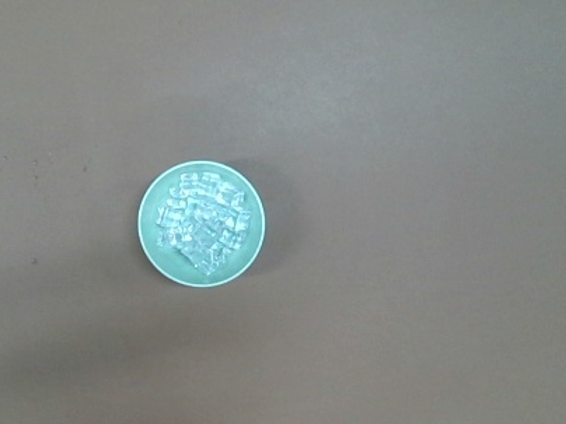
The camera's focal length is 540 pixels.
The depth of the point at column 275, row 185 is 61.8cm.
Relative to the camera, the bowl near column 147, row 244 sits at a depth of 57.2cm.
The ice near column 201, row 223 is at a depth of 58.8cm.
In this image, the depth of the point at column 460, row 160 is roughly 63.1cm.
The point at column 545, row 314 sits 65.7cm from the camera.
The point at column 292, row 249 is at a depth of 62.7cm.
